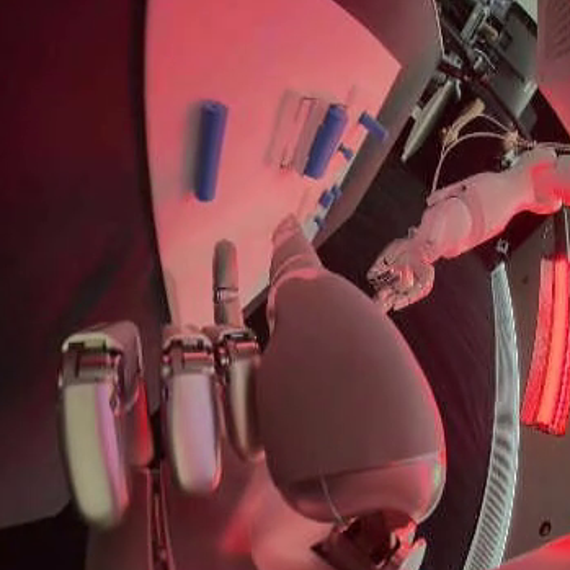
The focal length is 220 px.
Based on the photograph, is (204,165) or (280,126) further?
(280,126)

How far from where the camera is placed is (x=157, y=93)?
80mm

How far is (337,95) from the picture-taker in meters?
0.201

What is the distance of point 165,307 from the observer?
0.201m

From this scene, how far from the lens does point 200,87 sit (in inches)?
3.76

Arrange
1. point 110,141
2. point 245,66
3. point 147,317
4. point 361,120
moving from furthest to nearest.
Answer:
1. point 361,120
2. point 147,317
3. point 245,66
4. point 110,141

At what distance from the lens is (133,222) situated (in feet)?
0.377

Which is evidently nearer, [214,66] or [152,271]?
[214,66]

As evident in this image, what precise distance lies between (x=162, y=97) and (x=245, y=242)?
0.180m

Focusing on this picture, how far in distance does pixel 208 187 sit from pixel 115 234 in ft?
0.204

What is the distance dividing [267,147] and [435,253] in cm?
35.7

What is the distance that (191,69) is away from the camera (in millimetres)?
85

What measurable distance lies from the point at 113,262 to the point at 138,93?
0.085 m

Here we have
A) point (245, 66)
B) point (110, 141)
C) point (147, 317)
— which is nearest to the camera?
point (110, 141)

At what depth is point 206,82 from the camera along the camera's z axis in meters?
0.096

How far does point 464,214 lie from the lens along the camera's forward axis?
33.1 cm

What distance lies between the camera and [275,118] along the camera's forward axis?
0.524 ft

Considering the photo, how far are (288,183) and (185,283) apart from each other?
14.7cm

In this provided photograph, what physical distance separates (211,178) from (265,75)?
68 mm

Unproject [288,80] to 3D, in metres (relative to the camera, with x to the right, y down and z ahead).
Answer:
(0.004, -0.124, 0.141)

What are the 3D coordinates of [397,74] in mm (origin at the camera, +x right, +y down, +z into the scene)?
(192, -285, 284)

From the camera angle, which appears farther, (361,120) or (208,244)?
(361,120)

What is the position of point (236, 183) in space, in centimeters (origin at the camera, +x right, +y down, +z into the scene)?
(-4.0, -6.8, 17.5)
